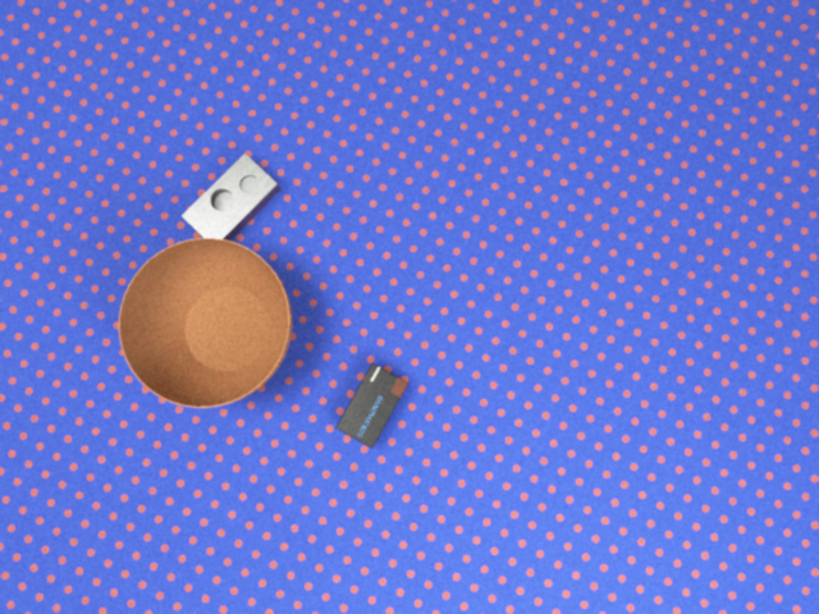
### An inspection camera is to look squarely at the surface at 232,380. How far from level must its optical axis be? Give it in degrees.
40

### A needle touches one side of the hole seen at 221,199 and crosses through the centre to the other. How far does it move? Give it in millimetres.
21

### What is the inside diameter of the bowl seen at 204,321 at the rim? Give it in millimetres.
134

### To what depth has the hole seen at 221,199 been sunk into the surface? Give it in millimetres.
13

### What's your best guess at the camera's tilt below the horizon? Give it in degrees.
83

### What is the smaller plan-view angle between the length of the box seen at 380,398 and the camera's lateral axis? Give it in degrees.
61

